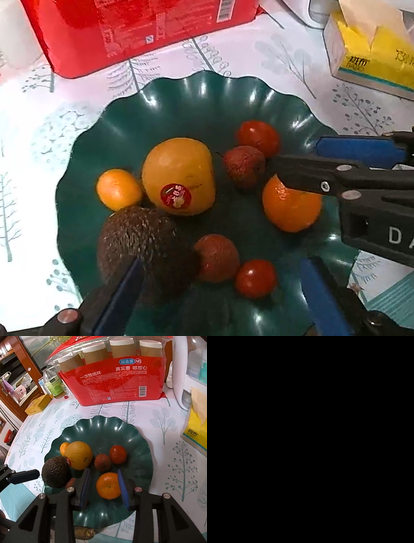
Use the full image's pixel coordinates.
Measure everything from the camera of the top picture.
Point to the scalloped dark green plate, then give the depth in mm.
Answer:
(202, 99), 259 mm

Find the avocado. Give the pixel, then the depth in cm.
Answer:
(148, 250), 14.6 cm

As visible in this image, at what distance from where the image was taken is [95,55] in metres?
0.276

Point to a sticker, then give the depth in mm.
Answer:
(178, 182), 174 mm

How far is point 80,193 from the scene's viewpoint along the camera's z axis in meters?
0.205

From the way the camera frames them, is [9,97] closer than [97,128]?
No

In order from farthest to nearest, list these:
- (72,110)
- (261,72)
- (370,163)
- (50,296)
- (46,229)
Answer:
(261,72)
(72,110)
(46,229)
(50,296)
(370,163)

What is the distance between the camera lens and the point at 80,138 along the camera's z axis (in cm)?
22.0

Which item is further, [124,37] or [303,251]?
[124,37]

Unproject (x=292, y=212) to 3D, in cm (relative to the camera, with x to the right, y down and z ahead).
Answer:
(5.9, 3.0, 18.6)

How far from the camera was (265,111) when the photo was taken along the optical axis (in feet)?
0.832

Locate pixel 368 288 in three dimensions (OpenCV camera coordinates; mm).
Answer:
(133, 98, 188)

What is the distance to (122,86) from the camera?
28.7 cm

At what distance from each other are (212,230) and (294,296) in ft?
0.254

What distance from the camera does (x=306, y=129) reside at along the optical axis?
0.787 ft

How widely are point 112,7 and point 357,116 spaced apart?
279 mm

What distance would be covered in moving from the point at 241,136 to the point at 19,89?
28.8 cm

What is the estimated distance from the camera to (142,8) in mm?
250

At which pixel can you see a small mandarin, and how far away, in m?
(119, 189), 0.195 m

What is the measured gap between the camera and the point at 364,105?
28.5 cm

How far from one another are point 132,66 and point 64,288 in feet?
0.800
